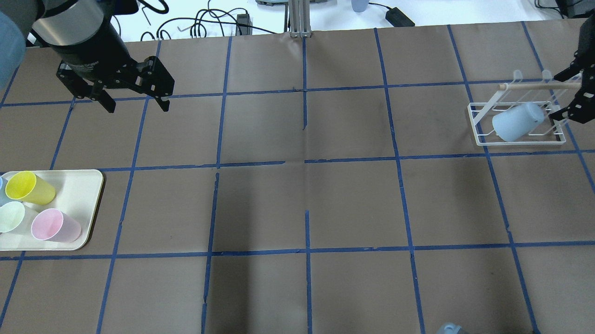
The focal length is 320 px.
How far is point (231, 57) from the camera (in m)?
1.05
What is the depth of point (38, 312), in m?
0.76
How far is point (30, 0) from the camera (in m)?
0.28
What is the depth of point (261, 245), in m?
0.80
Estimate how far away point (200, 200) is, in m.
0.86
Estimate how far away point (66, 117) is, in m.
0.99
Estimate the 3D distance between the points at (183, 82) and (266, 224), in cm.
54.2
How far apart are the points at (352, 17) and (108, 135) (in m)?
0.92
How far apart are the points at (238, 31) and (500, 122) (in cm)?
88.1
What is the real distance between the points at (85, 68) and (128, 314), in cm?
58.8
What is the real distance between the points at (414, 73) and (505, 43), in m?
0.31
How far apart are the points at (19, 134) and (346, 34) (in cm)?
106.1
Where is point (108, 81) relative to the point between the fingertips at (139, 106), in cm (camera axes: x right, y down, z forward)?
-0.8, -2.1, -7.6
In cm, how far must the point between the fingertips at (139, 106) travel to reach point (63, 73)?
11.5
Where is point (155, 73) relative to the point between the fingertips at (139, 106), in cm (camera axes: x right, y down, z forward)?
6.7, -3.0, -9.0
